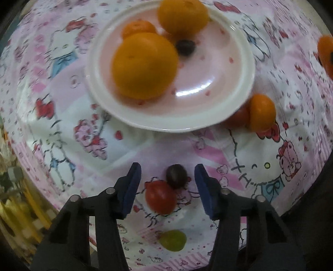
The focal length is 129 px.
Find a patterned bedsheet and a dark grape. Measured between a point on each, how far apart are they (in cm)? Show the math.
Patterned bedsheet: pixel (129, 150), depth ≈ 13.1 cm
Dark grape: pixel (176, 175), depth ≈ 12.4 cm
Difference in the image plane ≈ 5.5 cm
Depth difference = 13.1 − 12.4 = 0.7 cm
Total distance = √(difference in the image plane² + depth difference²) = √(5.5² + 0.7²) = 5.5 cm
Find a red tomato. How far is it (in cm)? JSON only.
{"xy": [160, 197], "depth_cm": 11.1}
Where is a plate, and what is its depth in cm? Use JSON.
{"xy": [245, 69], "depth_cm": 11.3}
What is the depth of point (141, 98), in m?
0.11
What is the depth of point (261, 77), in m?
0.12
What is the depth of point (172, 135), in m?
0.13
